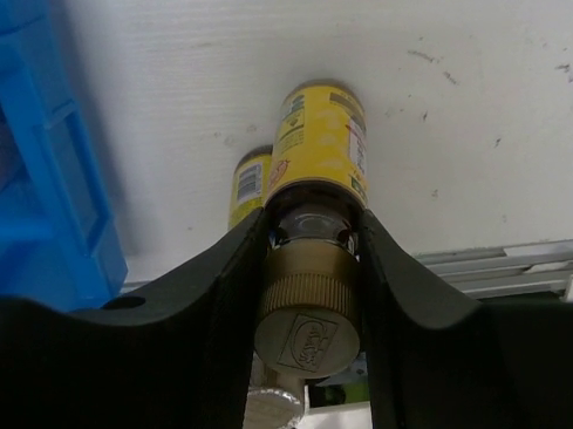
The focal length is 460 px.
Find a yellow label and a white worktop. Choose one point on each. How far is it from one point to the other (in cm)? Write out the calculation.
Yellow label: pixel (325, 144), depth ≈ 17.3 cm
White worktop: pixel (485, 21), depth ≈ 24.4 cm
Gap across the image ≈ 10.9 cm
Depth gap = 24.4 - 17.3 = 7.1 cm
Total distance = √(gap across the image² + depth gap²) = √(10.9² + 7.1²) = 13.0 cm
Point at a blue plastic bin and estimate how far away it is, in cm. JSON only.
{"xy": [40, 114], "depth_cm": 18.8}
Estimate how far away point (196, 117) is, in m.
0.256
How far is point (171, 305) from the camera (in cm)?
7.3
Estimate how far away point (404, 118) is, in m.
0.268
